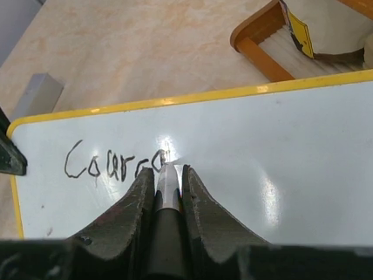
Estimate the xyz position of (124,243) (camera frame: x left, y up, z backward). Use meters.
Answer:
(0.013, -0.022, -0.074)

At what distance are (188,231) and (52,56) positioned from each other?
26.64 inches

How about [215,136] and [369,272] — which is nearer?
[369,272]

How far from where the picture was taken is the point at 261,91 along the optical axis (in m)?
0.200

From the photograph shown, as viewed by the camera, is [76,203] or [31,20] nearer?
[76,203]

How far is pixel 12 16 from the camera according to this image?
0.811 meters

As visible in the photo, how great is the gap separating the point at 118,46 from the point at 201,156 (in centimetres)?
43.4

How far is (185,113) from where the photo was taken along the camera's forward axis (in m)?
0.227

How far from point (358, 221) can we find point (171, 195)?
119 millimetres

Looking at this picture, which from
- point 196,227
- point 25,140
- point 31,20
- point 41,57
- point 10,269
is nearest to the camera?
point 10,269

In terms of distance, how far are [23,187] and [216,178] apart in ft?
0.626

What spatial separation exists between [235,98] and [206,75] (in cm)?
27.8

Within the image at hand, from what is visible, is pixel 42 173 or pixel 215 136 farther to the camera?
pixel 42 173

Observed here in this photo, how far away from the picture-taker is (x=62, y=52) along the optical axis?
2.213 ft

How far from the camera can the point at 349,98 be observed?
181 mm

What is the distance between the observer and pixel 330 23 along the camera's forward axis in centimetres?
32.5

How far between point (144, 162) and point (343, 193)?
13.1cm

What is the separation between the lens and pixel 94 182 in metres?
0.271

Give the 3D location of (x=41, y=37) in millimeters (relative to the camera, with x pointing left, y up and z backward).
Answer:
(324, 229, -744)

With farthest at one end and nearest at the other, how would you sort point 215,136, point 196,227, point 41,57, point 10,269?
1. point 41,57
2. point 215,136
3. point 196,227
4. point 10,269

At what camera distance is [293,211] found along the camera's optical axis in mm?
203

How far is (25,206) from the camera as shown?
0.311m

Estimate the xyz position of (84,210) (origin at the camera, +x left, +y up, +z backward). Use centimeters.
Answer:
(8.3, -5.7, -27.8)
